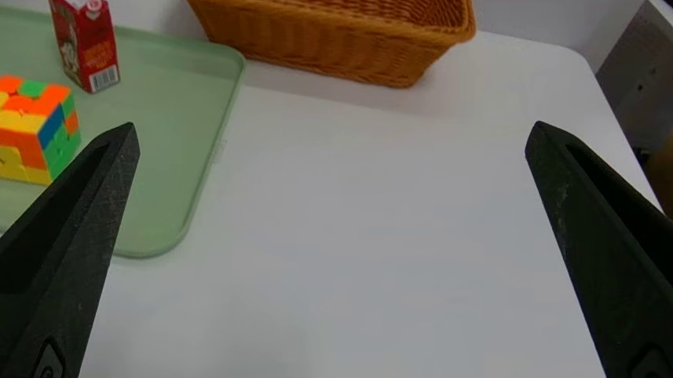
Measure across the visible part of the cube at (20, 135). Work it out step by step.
Actual size ≈ 7.6 cm
Edges: (12, 180), (30, 81)
Size in pixels = √((30 - 12)² + (180 - 81)²) = 101 px
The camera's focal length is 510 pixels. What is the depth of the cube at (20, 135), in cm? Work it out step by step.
Depth = focal length × actual size / size in pixels = 510 × 7.6 / 101 = 38.4 cm
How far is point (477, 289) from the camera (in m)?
0.370
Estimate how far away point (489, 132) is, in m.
0.503
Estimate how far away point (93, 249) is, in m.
0.092
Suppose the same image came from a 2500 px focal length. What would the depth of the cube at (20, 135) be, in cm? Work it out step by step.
Depth = focal length × actual size / size in pixels = 2500 × 7.6 / 101 = 188.1 cm
